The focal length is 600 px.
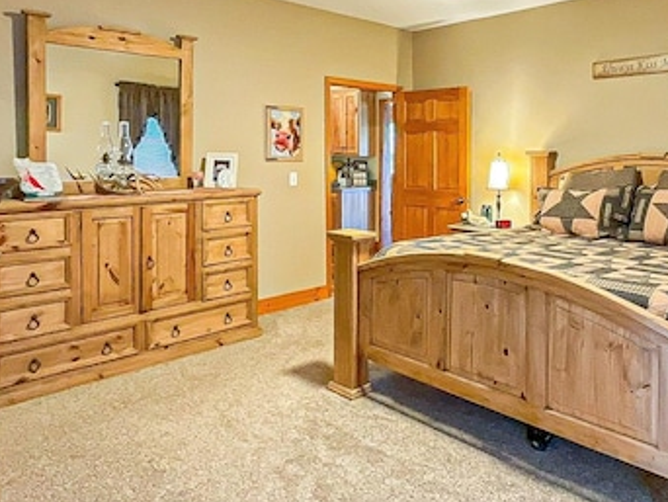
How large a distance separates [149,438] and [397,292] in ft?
4.46

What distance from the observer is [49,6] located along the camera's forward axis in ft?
13.5

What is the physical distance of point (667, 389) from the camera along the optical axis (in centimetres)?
196

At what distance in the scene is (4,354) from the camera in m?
3.68

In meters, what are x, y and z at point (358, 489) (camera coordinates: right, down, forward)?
(0.12, 0.95, 2.46)

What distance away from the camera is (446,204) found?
5734 mm

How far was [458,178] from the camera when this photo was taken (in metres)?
5.58

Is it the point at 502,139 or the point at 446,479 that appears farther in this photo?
the point at 502,139

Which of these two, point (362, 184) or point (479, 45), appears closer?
point (479, 45)

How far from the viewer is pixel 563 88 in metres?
4.68

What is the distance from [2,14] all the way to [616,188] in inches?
157

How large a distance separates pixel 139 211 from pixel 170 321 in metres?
0.76

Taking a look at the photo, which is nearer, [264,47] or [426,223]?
[264,47]

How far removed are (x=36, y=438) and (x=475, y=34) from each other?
4525mm

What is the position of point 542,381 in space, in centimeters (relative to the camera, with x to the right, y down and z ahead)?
(88, 55, 245)

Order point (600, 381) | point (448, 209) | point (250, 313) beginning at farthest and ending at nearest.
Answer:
point (448, 209)
point (250, 313)
point (600, 381)

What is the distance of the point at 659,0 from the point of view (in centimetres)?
396

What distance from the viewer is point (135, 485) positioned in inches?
105

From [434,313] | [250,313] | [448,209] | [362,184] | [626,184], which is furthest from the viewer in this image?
[362,184]

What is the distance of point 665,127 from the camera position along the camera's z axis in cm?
398

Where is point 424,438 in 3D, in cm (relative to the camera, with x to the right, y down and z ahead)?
(45, 89, 286)

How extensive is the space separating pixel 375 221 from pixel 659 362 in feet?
17.4

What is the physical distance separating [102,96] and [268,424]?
2558mm
